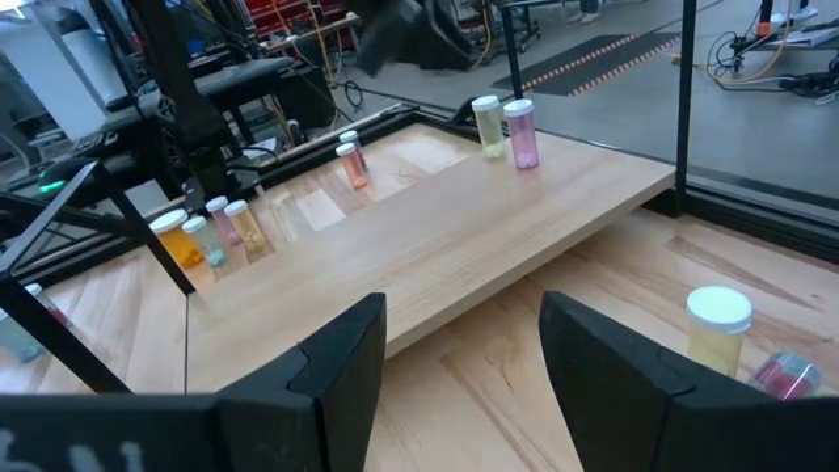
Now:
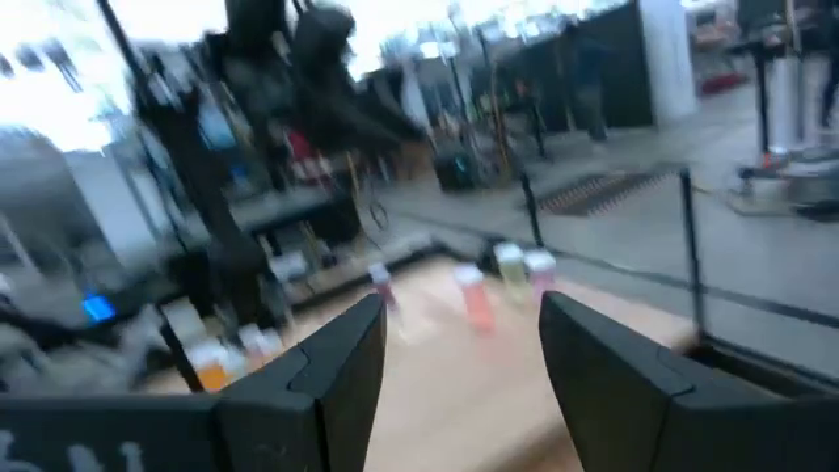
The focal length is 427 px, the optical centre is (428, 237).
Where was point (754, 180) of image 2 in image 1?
[746, 51]
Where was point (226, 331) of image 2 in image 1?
[190, 201]
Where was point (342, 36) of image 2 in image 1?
moved
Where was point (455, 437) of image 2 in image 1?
[426, 280]
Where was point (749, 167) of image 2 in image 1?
[742, 37]
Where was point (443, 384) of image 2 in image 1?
[415, 235]
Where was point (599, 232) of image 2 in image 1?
[582, 110]
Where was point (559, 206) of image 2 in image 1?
[542, 82]
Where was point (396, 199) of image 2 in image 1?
[371, 78]
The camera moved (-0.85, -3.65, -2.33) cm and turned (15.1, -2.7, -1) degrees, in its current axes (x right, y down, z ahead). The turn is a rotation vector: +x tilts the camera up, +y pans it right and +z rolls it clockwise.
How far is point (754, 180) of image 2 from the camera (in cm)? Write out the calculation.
Same point in image 1: (746, 51)
Lens distortion: small
With the camera's turn undone = (746, 51) rotated by (-15.1, 2.7, 1) degrees = (755, 175)
Parallax in y = 175 - 180 = -5 px, too small to triangulate
Estimated depth ≈ 294.0 cm
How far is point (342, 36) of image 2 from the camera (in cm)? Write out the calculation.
Same point in image 1: it moved, so can't triangulate
Estimated depth ≈ 37.3 cm
